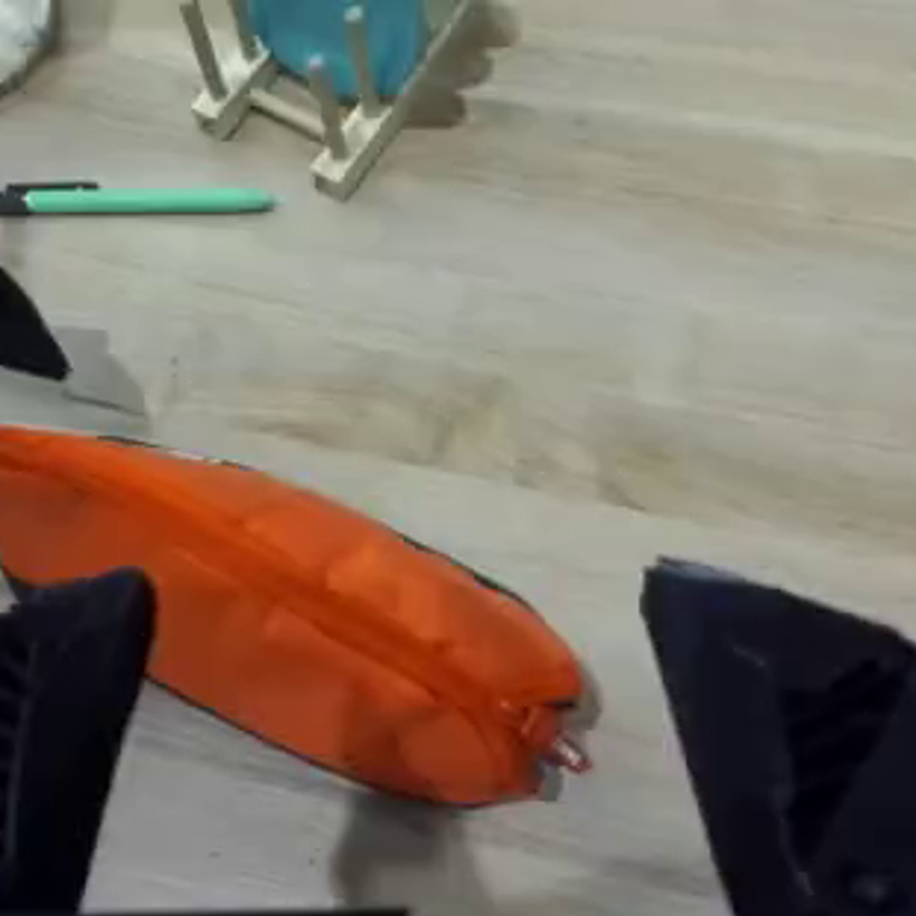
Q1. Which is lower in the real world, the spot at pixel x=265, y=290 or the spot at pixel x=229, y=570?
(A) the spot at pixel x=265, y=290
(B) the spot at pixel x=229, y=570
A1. A

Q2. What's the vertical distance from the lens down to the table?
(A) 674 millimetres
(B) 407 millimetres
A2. B

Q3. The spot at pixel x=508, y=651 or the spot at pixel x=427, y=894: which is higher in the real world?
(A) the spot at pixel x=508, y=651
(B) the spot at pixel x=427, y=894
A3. A

